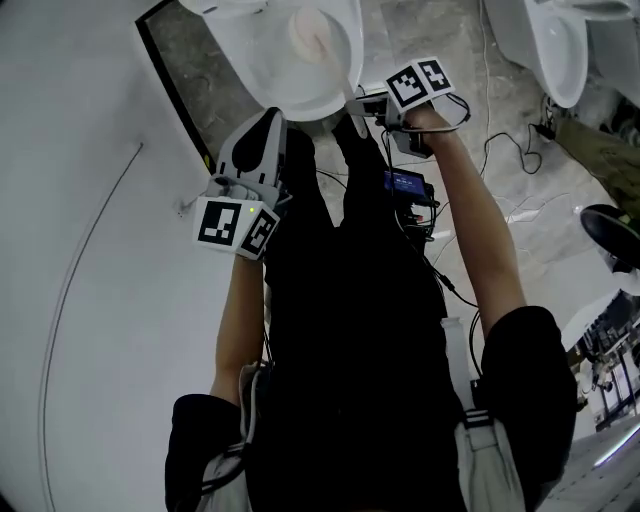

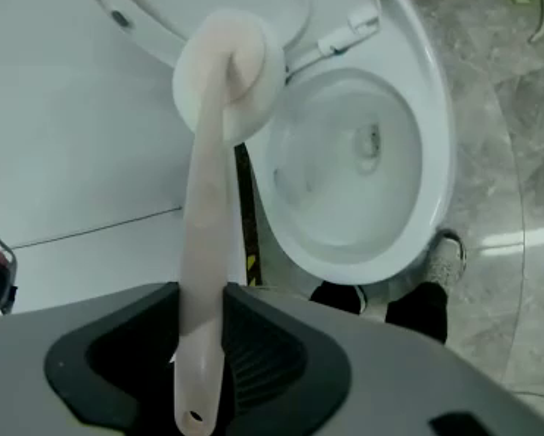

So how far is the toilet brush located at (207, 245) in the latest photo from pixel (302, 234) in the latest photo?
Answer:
0.413 metres
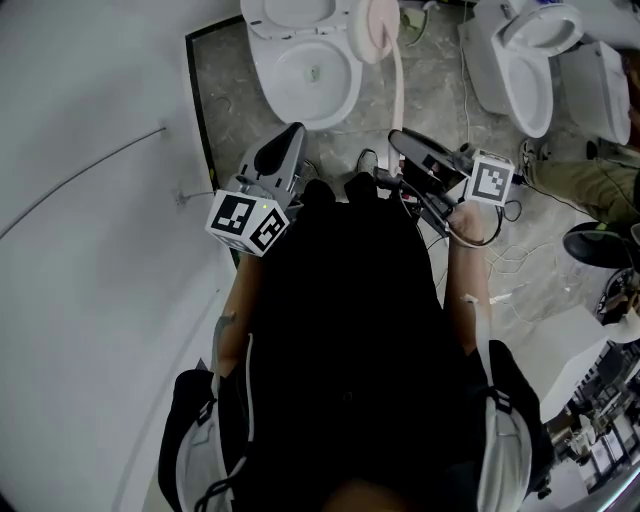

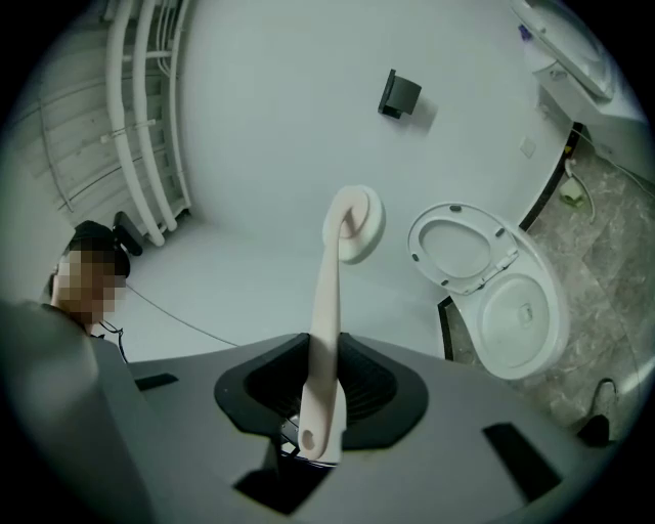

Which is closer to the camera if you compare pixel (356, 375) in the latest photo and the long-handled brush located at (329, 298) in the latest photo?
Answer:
Pixel (356, 375) in the latest photo
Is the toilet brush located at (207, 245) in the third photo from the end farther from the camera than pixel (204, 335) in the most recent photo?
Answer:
No
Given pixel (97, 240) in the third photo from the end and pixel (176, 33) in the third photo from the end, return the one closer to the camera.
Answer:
Pixel (176, 33) in the third photo from the end
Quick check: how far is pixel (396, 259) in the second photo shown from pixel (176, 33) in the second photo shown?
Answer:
0.514 metres
